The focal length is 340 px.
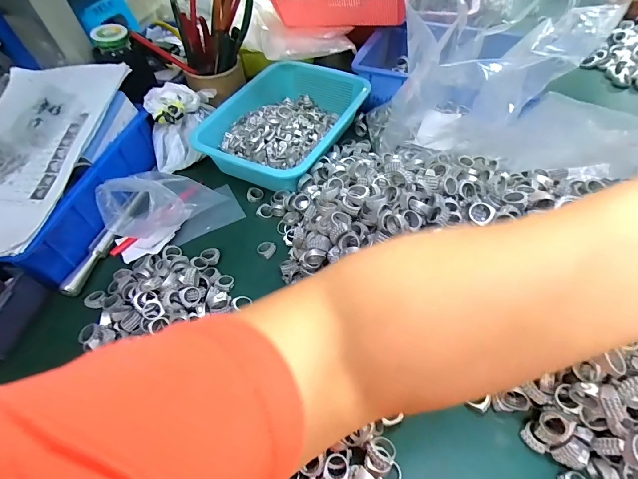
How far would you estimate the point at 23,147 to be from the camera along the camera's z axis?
1.539 ft

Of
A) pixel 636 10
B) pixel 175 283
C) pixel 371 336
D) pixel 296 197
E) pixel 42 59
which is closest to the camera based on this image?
pixel 371 336

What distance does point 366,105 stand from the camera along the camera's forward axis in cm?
60.1

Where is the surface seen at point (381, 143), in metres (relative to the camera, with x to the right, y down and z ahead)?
(0.098, -0.149, 0.530)

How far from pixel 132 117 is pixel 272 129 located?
0.219 meters

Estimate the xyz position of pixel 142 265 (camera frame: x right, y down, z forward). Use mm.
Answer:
(-224, 33, 433)

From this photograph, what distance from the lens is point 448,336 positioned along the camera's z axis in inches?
5.86

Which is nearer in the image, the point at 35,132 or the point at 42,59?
the point at 35,132

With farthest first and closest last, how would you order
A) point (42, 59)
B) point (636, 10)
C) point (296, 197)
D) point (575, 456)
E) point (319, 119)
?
point (42, 59), point (636, 10), point (319, 119), point (296, 197), point (575, 456)

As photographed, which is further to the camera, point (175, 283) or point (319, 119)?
point (319, 119)

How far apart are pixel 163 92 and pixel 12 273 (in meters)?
0.309

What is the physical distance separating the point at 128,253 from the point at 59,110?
0.713ft

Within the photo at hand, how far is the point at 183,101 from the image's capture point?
0.512m

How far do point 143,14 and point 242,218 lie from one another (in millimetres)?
2086

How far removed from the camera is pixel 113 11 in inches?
61.42

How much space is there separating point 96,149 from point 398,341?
49.1 cm

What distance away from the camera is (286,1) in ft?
2.022

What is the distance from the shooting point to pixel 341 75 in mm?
568

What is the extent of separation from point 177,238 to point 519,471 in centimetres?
46.0

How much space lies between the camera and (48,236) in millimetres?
413

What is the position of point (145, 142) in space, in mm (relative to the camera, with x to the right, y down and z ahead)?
(-267, -150, 528)

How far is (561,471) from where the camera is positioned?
28.9 centimetres

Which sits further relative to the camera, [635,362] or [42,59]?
[42,59]
